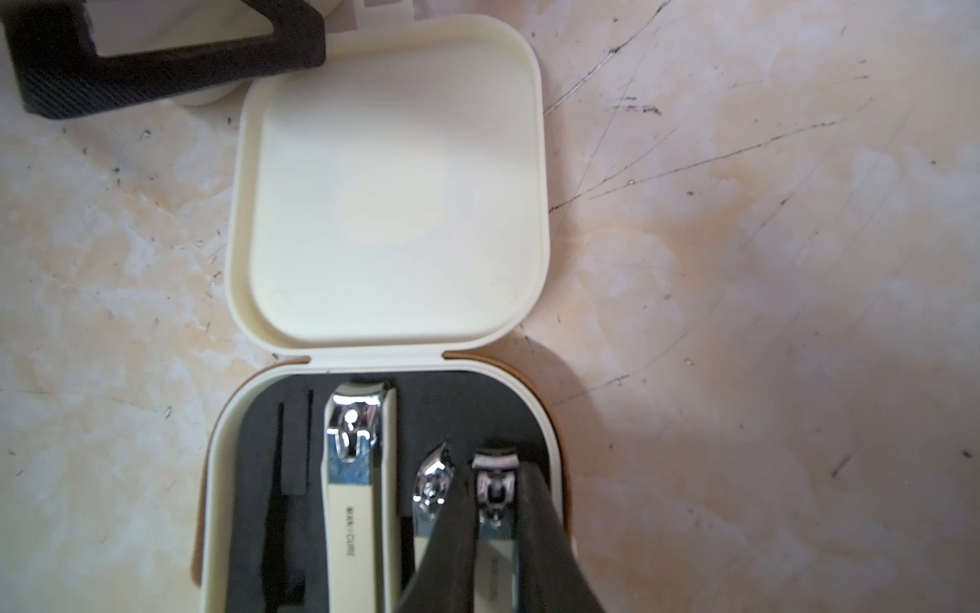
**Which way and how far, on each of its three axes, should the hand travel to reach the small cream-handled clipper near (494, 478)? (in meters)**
The move is 0.001 metres right, 0.009 metres up and 0.001 metres back.

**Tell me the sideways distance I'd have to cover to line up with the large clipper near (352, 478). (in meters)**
I'd say 0.043 metres left.

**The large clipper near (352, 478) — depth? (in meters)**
The depth is 0.106 metres.

